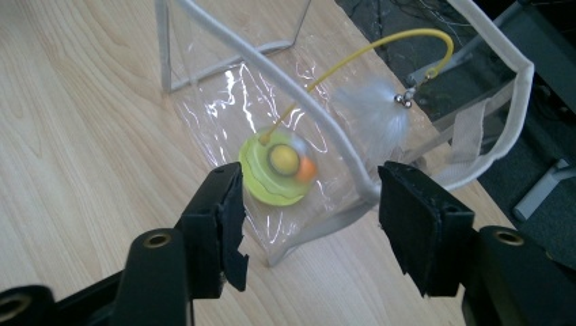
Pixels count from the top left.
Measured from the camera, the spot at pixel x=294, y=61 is 43 cm away.
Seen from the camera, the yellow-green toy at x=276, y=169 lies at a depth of 30 cm.
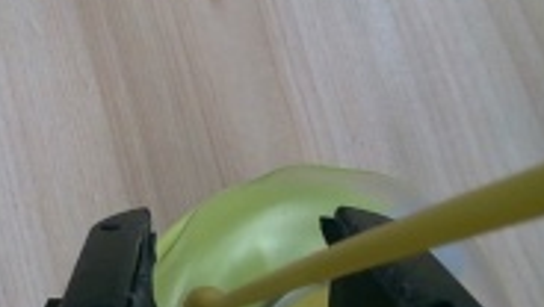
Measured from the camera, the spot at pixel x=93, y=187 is 18 cm away.
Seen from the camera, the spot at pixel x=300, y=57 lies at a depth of 20 cm.
